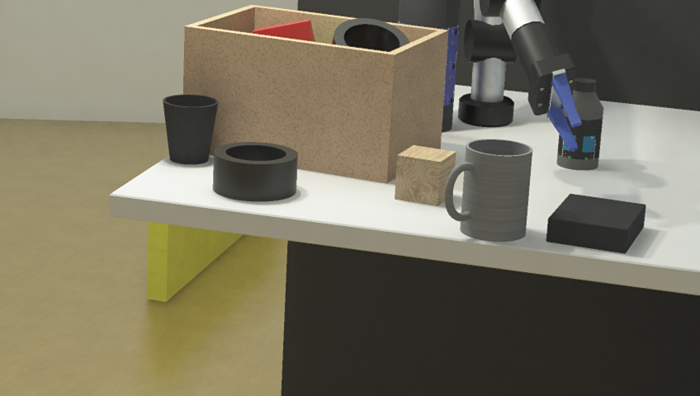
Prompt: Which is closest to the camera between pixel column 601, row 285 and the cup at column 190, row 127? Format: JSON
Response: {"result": "cup at column 190, row 127"}

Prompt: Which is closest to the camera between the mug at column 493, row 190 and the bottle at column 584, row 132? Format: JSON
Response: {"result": "mug"}

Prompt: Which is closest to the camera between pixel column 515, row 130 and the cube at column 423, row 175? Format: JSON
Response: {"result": "cube at column 423, row 175"}

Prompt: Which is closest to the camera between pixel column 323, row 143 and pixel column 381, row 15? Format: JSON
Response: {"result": "pixel column 323, row 143"}

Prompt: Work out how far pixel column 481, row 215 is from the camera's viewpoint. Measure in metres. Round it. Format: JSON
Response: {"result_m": 2.0}

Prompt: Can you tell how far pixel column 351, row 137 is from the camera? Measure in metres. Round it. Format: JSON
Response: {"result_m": 2.2}

